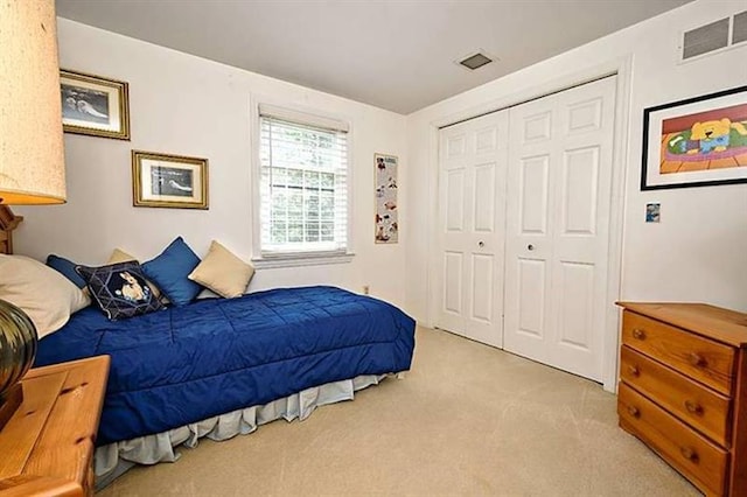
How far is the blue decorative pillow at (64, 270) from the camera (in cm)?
222.5
